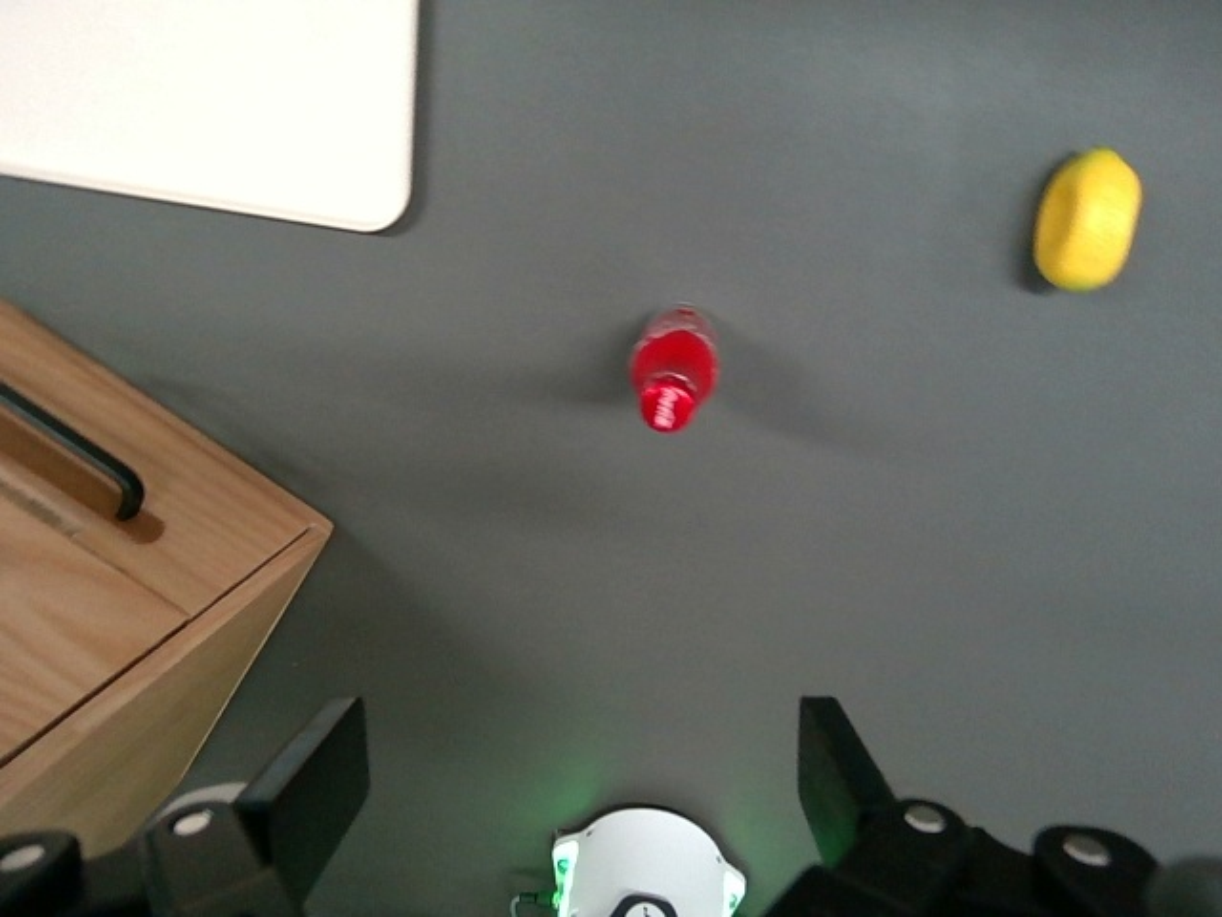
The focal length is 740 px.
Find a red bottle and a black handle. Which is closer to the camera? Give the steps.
Red bottle: at (673, 367), depth: about 40.1 cm
Black handle: at (44, 421), depth: about 48.4 cm
Compare the depths: 40.1 < 48.4
Closer to the camera: red bottle
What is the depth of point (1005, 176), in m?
0.488
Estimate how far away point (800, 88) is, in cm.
48.4
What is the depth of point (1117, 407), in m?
0.530
